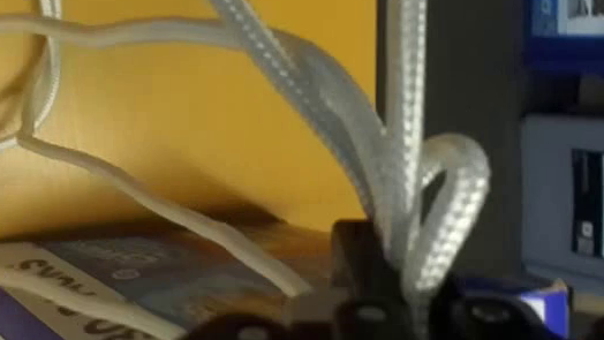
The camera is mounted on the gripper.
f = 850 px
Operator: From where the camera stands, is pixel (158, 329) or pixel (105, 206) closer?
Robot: pixel (158, 329)
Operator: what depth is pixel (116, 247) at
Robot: 491 mm
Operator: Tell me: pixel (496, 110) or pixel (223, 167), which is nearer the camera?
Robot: pixel (223, 167)
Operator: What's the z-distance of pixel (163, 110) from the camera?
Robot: 529 mm
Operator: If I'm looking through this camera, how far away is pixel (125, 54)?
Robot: 509 mm
